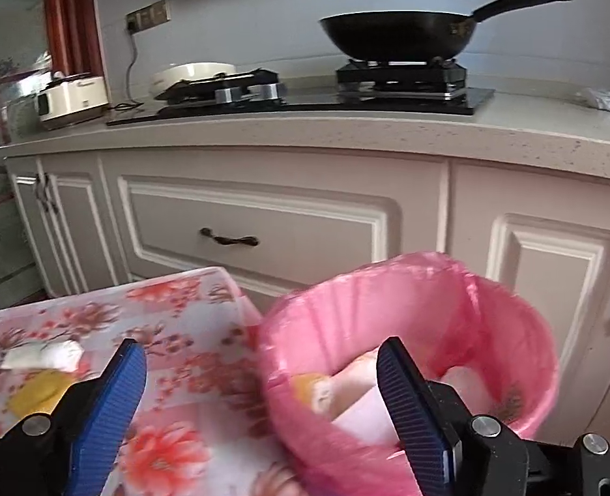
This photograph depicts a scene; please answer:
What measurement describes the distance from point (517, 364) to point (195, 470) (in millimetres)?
284

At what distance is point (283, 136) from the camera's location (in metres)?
0.525

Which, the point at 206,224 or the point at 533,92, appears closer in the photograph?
the point at 206,224

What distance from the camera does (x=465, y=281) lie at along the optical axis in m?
0.367

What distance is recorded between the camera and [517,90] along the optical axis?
0.829m

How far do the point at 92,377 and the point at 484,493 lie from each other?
0.409 metres

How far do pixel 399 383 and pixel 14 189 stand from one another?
5.257 feet

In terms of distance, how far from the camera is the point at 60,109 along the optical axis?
121.4 cm

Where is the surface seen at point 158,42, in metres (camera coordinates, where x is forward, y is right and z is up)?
(1.311, -0.538, 0.784)

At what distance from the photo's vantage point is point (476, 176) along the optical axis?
17.44 inches

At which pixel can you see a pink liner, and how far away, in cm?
[444,320], 40.1 cm

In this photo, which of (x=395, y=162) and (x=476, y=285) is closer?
(x=476, y=285)

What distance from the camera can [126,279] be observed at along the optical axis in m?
0.976

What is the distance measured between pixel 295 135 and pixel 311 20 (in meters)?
0.700

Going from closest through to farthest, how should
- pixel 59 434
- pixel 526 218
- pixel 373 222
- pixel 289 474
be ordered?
pixel 59 434, pixel 289 474, pixel 526 218, pixel 373 222

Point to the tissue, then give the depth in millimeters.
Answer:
[42, 354], 355 millimeters

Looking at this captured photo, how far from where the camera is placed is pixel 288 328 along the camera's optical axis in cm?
34.0

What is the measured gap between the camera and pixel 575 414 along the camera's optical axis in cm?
48.2

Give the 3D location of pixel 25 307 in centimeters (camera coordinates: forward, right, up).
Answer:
(49.2, -41.6, -9.2)
